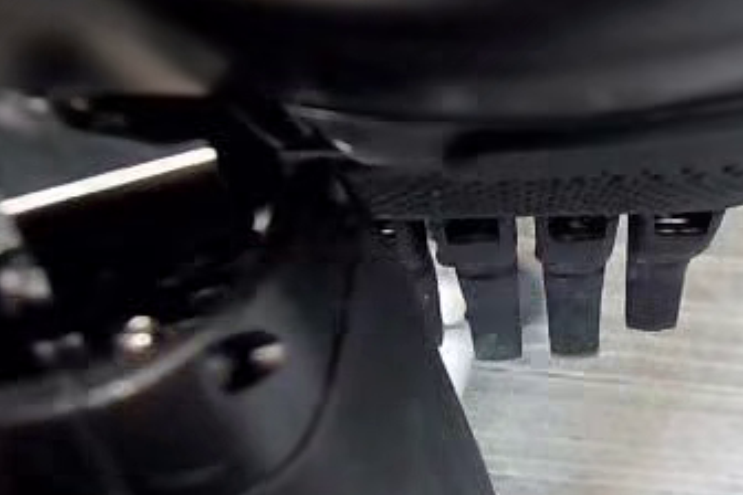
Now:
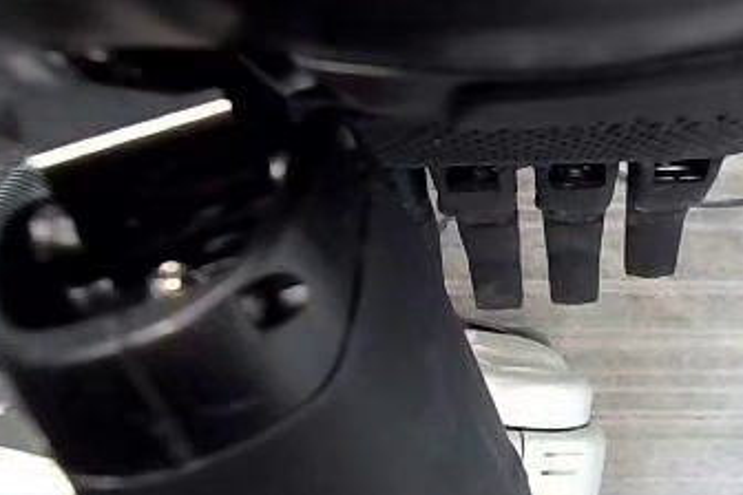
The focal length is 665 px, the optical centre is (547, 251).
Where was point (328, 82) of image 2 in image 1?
on the gripper
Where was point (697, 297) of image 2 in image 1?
[725, 274]
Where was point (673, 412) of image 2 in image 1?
[692, 384]
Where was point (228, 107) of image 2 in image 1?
moved
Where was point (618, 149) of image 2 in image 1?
on the gripper
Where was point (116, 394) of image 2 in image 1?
on the gripper
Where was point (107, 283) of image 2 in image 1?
on the gripper
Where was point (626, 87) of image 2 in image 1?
on the gripper
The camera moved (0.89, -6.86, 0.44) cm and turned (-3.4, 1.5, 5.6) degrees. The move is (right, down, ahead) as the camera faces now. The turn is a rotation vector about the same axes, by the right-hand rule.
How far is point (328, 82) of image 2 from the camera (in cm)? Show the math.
In image 1: it moves with the camera, so can't triangulate
Depth by eye ≈ 6.2 cm
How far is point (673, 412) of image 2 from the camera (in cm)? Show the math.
In image 1: (692, 384)
Lens distortion: small
With the camera's turn undone = (692, 384) rotated by (3.4, -1.5, -5.6) degrees = (683, 329)
Shift in y = 329 - 412 = -83 px
Pixels from centre = 329 - 251 = 78 px
Depth = (focal length × move down - pixels from centre × move ahead) / shift = (665 × (-6.86) - 78 × 0.44) / (-83) = (-4561.9 - 34.32) / (-83) = -4596.22 / (-83) = 55.4 cm
